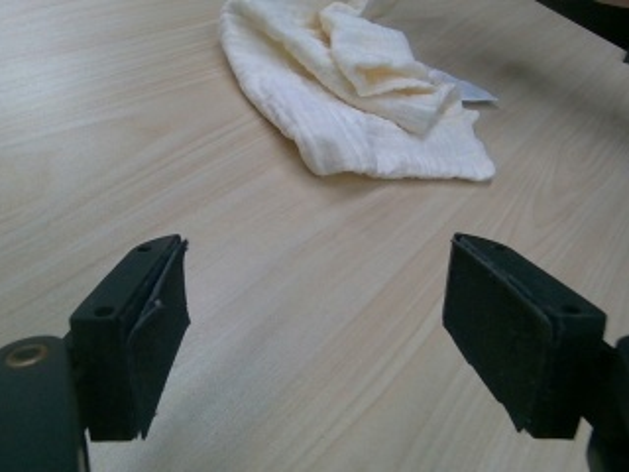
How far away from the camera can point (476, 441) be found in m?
0.17

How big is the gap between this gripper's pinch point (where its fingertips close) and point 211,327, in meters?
0.07

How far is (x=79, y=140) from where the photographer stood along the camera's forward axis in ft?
0.64

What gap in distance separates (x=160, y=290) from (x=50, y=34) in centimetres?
23.7

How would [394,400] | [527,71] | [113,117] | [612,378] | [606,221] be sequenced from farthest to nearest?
[527,71] → [606,221] → [113,117] → [394,400] → [612,378]

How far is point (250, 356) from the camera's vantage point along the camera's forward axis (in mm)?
160

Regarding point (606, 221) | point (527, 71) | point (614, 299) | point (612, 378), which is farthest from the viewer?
point (527, 71)

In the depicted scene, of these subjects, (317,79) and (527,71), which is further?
(527,71)

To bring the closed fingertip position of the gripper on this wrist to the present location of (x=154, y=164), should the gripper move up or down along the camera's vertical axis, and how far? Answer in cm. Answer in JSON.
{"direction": "up", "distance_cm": 4.2}

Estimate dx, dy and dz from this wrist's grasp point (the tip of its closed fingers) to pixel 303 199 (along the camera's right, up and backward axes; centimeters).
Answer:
(-0.5, 2.6, -10.2)

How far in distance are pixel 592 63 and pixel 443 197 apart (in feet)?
1.05

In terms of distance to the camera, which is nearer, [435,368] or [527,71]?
[435,368]

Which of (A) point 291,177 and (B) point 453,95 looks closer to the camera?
(A) point 291,177

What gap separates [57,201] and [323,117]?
152 mm

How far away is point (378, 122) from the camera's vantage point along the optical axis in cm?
27.4

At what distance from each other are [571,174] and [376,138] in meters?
0.14

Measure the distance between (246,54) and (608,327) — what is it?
0.26 meters

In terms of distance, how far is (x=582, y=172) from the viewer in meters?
0.31

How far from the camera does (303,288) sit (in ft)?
0.61

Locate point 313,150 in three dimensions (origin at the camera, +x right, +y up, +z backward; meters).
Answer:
(-0.001, 0.045, -0.227)

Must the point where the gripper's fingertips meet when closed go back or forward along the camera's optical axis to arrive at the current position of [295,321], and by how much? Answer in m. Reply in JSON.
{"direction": "forward", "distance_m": 0.061}

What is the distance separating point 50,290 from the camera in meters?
0.15

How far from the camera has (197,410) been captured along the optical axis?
0.14 m

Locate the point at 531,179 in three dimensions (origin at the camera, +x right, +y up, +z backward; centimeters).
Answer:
(13.8, 3.6, -28.6)

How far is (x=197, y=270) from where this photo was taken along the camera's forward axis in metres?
0.17

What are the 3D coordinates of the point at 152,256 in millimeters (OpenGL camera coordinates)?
(-33, -4, -85)

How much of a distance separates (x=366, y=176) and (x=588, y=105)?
0.857 feet
